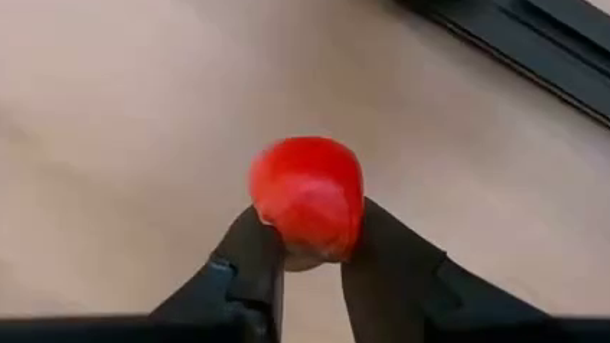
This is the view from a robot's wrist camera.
The span of the small red fruit at pixel (305,196) from edge to edge is 2 cm.
